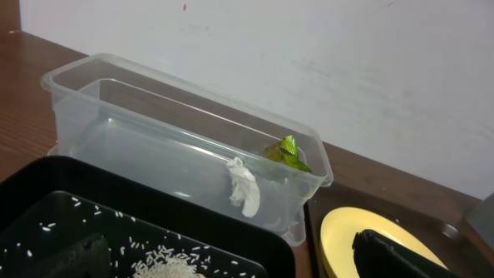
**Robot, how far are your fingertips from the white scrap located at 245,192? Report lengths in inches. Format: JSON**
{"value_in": 8.0}

